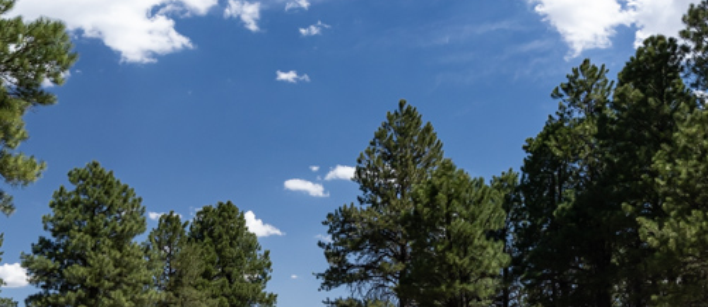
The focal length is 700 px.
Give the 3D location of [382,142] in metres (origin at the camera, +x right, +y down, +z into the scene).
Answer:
(1.32, -0.50, 33.13)

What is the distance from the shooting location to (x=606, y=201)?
24.4 metres

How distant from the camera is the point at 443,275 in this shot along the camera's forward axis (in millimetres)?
23887

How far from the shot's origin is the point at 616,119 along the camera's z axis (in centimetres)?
2495

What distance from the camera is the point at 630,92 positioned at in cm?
2437

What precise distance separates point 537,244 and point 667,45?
10.1m

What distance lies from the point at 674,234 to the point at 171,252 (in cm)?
2877

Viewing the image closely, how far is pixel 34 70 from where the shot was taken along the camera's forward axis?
41.3 ft

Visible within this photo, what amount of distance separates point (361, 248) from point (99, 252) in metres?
12.0

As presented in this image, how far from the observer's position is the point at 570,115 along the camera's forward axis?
105 ft

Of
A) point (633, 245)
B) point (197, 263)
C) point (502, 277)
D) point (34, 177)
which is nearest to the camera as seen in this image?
point (34, 177)

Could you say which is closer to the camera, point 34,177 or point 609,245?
point 34,177

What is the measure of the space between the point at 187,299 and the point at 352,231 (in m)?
10.8

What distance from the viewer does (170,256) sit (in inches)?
1546

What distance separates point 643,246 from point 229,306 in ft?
82.2

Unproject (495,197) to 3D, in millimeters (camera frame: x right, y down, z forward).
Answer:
(5667, 1794, 28123)

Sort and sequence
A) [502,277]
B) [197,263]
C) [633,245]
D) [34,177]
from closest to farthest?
[34,177], [633,245], [502,277], [197,263]

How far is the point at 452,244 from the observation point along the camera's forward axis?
2402 centimetres

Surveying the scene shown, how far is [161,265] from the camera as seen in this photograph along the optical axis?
35.5 metres

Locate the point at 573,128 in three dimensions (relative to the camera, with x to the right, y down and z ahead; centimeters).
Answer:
(966, -108, 3119)

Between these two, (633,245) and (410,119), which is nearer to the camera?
(633,245)

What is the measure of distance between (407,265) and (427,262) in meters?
3.87
